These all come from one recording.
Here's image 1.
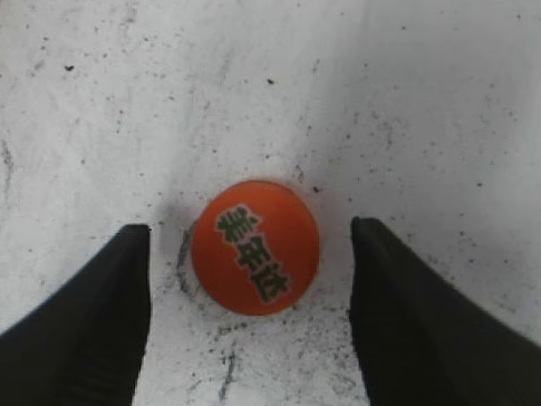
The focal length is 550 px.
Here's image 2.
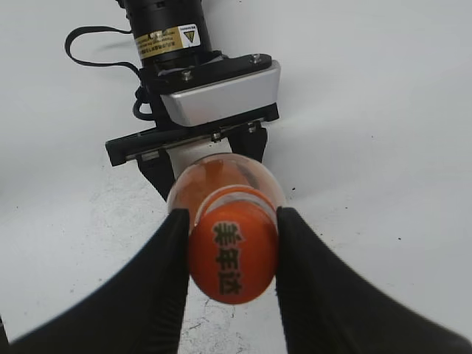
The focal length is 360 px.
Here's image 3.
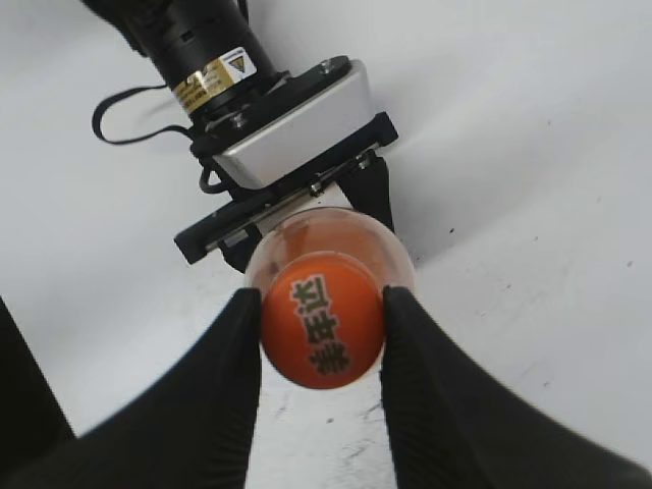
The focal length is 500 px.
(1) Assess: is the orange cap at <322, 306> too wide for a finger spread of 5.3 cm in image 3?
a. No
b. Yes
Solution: a
